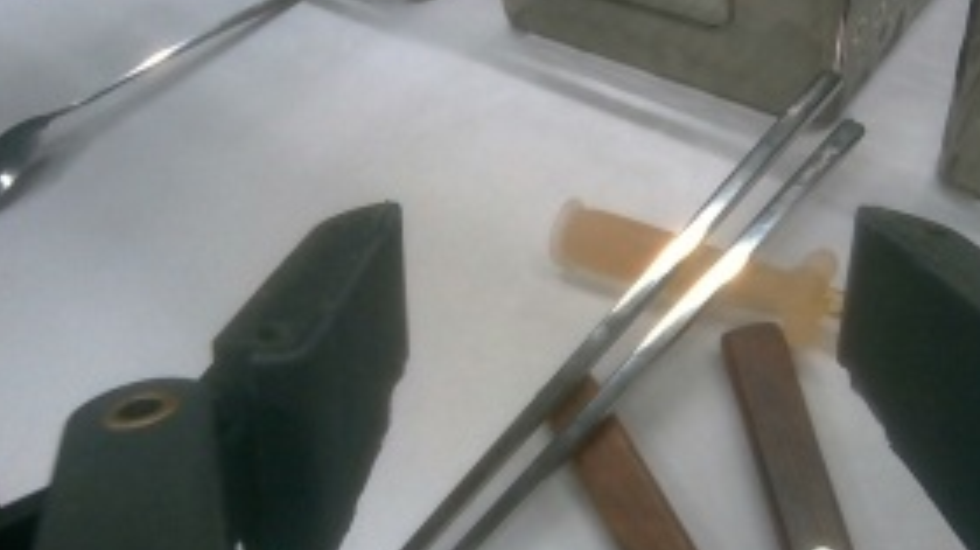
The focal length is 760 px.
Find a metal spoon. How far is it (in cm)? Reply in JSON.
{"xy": [12, 155], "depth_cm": 31.7}
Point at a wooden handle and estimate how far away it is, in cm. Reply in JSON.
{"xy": [761, 362], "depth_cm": 19.0}
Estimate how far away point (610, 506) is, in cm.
17.3
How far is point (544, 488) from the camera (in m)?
0.189
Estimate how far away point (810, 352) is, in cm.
20.1
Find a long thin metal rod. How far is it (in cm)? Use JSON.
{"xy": [820, 89], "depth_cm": 23.3}
